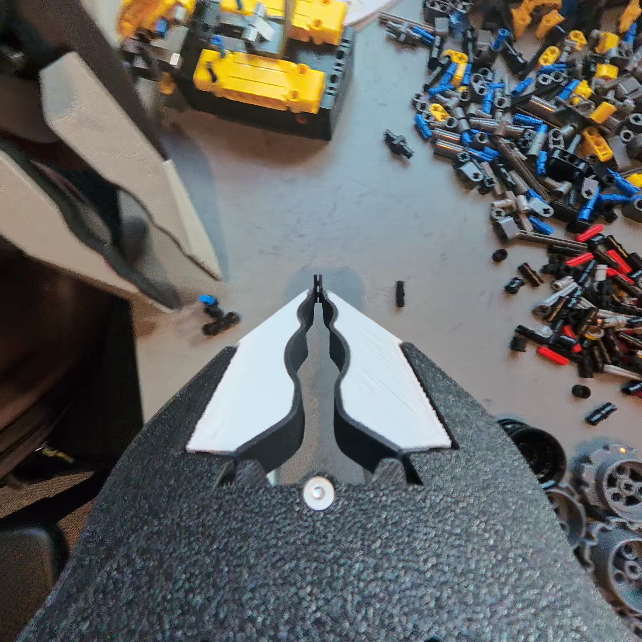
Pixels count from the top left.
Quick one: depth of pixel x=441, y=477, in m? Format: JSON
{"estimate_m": 0.058}

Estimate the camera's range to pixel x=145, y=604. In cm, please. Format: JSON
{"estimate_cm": 3.9}

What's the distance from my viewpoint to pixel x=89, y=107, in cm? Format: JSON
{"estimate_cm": 10.6}

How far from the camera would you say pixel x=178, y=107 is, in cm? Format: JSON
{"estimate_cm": 19.3}

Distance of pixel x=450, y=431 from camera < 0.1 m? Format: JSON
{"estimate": true}

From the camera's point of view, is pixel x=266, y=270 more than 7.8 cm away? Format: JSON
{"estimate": true}

